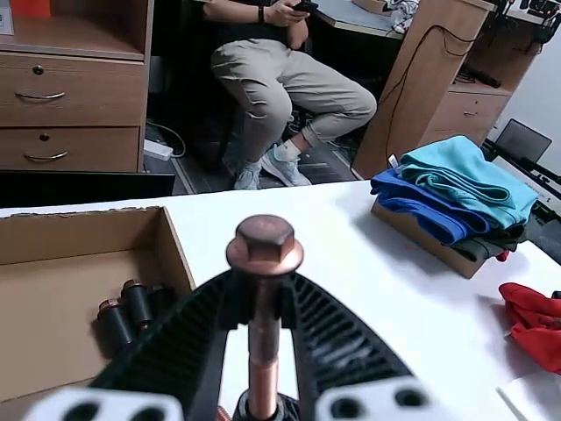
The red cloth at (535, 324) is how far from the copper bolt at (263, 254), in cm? approximately 40.2 cm
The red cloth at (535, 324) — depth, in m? approximately 0.399 m
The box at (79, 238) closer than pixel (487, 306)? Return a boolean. true
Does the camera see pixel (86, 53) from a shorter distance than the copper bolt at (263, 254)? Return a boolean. false
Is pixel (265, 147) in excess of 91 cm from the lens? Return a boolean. true
